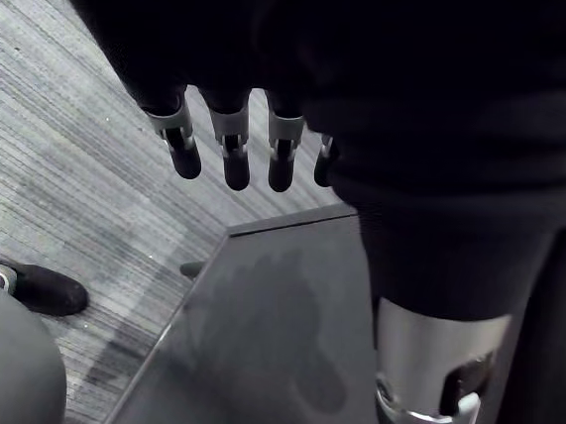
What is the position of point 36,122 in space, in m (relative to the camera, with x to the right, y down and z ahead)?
(-0.399, -0.144, 0.507)

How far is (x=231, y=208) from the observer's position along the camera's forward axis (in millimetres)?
659

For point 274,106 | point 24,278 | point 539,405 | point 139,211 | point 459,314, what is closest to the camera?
point 459,314

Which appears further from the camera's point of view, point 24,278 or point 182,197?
point 182,197

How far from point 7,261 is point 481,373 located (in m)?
0.621

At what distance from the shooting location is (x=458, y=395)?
0.226 feet

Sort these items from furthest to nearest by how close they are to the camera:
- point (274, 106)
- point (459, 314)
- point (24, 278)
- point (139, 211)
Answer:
point (139, 211) > point (24, 278) > point (274, 106) > point (459, 314)

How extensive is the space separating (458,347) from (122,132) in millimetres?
627

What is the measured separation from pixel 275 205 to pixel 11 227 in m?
0.473

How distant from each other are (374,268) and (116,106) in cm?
62.5

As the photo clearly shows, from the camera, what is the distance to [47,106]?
0.517 metres

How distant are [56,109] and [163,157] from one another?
0.176m

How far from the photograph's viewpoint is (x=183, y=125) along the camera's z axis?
146 millimetres

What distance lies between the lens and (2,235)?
472 millimetres

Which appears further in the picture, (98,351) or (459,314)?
(98,351)

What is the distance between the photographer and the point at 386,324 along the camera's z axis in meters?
0.072

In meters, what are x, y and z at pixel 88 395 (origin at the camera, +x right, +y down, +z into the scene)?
(-0.333, 0.316, 0.512)

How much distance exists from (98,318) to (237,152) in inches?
20.30

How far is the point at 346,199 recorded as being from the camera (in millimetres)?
68

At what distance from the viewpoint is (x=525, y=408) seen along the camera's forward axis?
87mm

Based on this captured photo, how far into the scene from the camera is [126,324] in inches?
21.54

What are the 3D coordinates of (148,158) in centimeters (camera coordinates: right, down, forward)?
(-25.6, -10.3, 58.8)

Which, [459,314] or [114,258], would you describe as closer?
[459,314]
